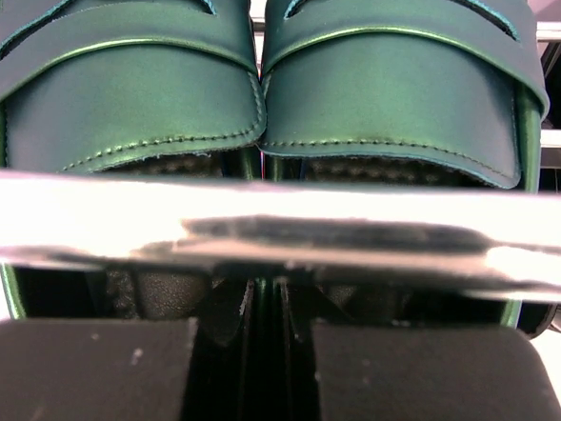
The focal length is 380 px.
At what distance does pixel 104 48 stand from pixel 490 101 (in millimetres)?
110

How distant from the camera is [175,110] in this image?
0.323ft

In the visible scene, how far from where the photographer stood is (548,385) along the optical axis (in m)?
0.031

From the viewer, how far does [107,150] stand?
0.093 m

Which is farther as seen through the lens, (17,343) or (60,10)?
(60,10)

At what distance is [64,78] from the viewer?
10.1 centimetres

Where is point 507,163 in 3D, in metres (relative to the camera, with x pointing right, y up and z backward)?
(0.064, 0.013, -0.106)

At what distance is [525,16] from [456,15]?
2.9cm

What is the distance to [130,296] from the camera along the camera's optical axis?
138 millimetres

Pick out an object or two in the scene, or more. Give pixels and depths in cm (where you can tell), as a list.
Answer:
- loafers [130, 93]: 9.9 cm
- silver shelf rod [273, 233]

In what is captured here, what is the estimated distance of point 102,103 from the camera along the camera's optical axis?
0.320 feet

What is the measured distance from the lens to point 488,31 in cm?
10.7

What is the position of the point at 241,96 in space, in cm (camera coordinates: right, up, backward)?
(-1.1, 3.3, -10.7)

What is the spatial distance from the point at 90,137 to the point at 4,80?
0.035 meters

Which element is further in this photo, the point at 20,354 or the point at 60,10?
the point at 60,10

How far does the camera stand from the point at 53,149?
0.098 meters

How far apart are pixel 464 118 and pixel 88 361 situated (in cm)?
10.3

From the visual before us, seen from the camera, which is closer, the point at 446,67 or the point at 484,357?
the point at 484,357
